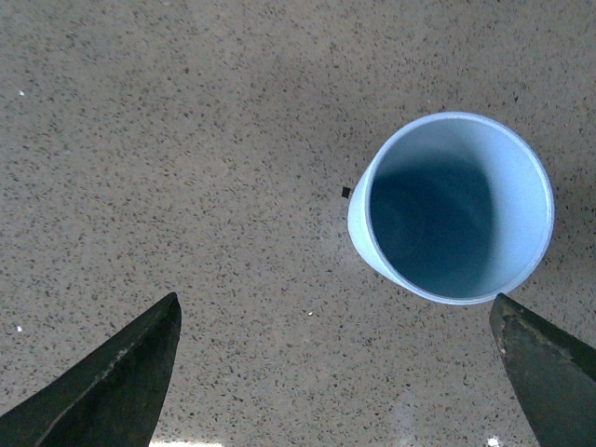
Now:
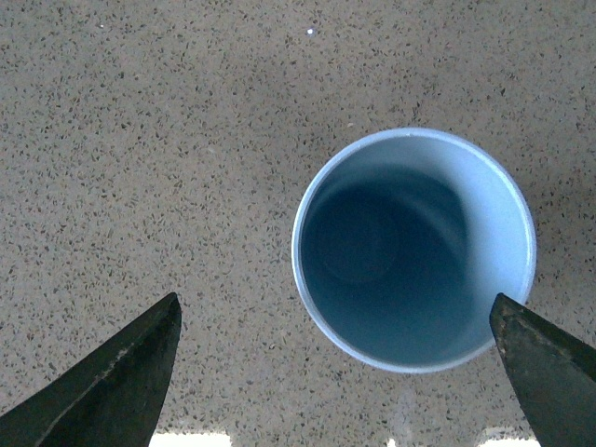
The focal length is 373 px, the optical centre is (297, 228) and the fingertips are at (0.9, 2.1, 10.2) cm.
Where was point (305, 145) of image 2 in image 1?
[345, 138]
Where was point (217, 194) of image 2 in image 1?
[266, 177]
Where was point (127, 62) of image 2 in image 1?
[191, 60]
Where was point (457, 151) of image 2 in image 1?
[493, 133]
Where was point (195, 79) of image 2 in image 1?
[250, 77]
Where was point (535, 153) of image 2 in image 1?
[543, 152]
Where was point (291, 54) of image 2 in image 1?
[335, 59]
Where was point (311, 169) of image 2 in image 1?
[349, 159]
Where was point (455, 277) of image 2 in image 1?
[478, 256]
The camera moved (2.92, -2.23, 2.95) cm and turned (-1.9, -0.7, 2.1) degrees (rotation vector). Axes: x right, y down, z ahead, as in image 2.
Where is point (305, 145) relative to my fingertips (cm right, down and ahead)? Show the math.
In image 1: (345, 138)
Lens distortion: small
With the camera's turn undone = (345, 138) rotated by (1.9, 0.7, -2.1) degrees = (346, 123)
Shift in x = 346 - 305 = 41 px
Pixels from centre = 346 - 297 = 49 px
Depth = (focal length * move right - pixels from centre * move ahead) / shift = (373 * 2.92 - 49 * 2.95) / 41 = (1089.16 - 144.55) / 41 = 944.61 / 41 = 23.0 cm
Right of the camera = (x - centre x) * depth / focal length = (305 - 297) * 23.0 / 373 = 0.5 cm
Down from the camera = (y - centre y) * depth / focal length = (145 - 228) * 23.0 / 373 = -5.1 cm
Offset = (right, down, depth) - fingertips = (0.5, -5.1, 23.0) - (0.9, 2.1, 10.2) = (-0.4, -7.2, 12.8) cm
Between the fingers? no
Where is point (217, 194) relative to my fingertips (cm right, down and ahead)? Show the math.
In image 1: (266, 177)
Lens distortion: small
With the camera's turn undone = (266, 177) rotated by (1.9, 0.7, -2.1) degrees = (268, 165)
Shift in x = 268 - 217 = 51 px
Pixels from centre = 268 - 297 = -29 px
Depth = (focal length * move right - pixels from centre * move ahead) / shift = (373 * 2.92 - (-29) * 2.95) / 51 = (1089.16 - (-85.55)) / 51 = 1174.71 / 51 = 23.0 cm
Right of the camera = (x - centre x) * depth / focal length = (217 - 297) * 23.0 / 373 = -4.9 cm
Down from the camera = (y - centre y) * depth / focal length = (194 - 228) * 23.0 / 373 = -2.1 cm
Offset = (right, down, depth) - fingertips = (-4.9, -2.1, 23.0) - (0.9, 2.1, 10.2) = (-5.8, -4.2, 12.8) cm
Between the fingers? no
